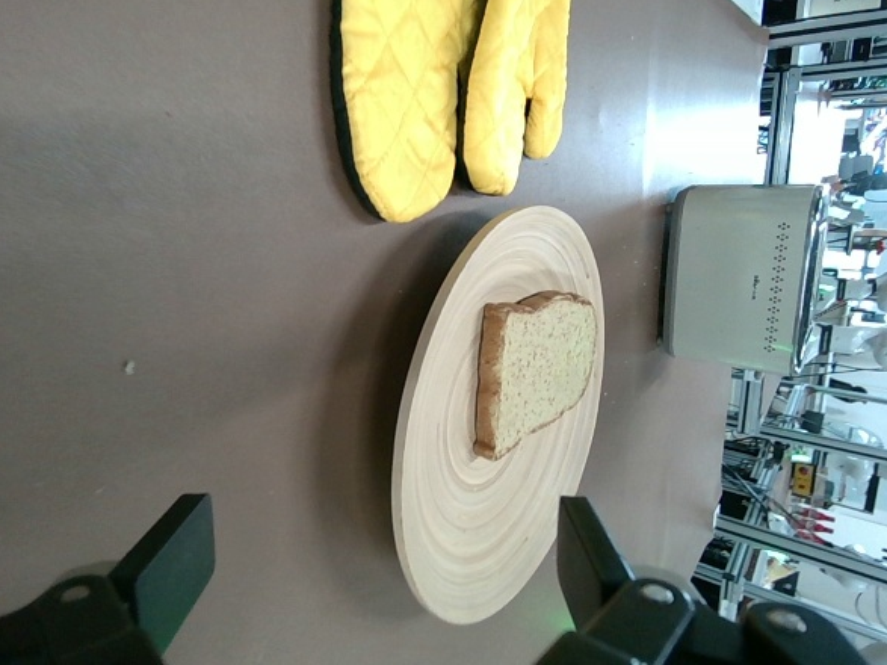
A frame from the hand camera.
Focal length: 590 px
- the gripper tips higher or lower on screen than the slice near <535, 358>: lower
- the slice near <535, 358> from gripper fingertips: 300mm
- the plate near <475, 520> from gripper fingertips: 293mm
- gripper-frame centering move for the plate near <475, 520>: right 50mm, down 119mm
